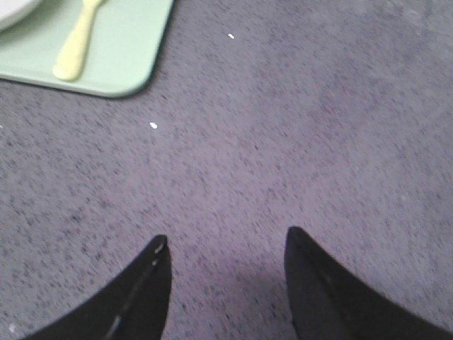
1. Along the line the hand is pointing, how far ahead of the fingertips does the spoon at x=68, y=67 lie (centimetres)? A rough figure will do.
about 23 centimetres
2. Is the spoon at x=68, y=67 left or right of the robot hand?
left
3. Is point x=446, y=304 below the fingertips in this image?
yes
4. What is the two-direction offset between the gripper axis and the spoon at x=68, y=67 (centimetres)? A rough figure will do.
left 15 centimetres, then up 4 centimetres
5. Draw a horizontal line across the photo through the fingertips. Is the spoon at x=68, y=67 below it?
no
